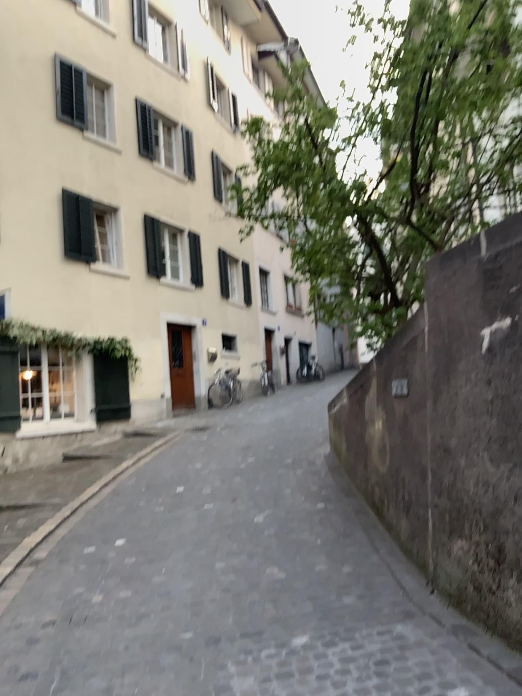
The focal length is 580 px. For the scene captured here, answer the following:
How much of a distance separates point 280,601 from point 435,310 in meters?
2.11

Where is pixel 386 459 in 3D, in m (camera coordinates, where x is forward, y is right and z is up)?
(4.78, 1.02, -0.93)

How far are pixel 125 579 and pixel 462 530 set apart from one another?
250 cm

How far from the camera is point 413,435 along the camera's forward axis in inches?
160

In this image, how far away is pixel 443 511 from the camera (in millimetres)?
3537

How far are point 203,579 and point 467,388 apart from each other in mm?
2316

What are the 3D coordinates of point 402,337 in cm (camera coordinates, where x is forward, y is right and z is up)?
(451, 108, 7)

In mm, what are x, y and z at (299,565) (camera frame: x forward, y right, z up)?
(4301, 273, -1617)

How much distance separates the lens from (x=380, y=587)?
149 inches

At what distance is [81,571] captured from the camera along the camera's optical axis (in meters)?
4.65

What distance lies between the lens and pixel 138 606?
3.86 m

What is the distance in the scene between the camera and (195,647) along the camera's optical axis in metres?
3.22

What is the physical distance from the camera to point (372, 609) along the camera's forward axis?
137 inches

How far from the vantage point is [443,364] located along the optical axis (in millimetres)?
3635

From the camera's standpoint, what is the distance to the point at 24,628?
371 cm
